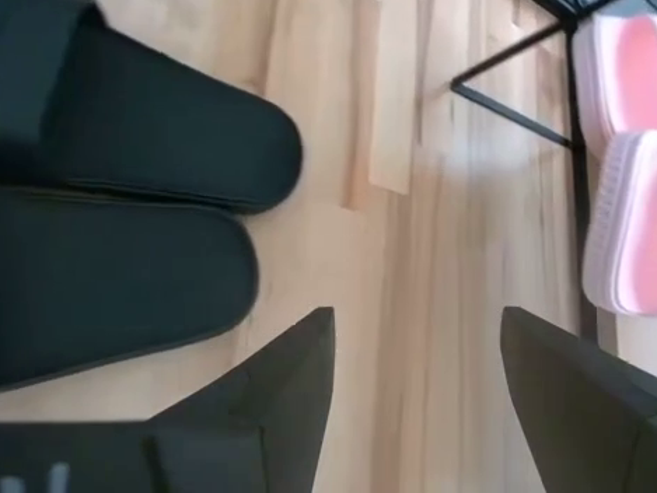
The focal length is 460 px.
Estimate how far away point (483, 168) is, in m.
0.453
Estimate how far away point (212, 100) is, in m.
0.273
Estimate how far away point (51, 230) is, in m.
0.214
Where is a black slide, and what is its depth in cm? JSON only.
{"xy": [87, 282], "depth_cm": 22.0}
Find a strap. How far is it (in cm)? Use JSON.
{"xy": [7, 28], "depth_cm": 19.0}
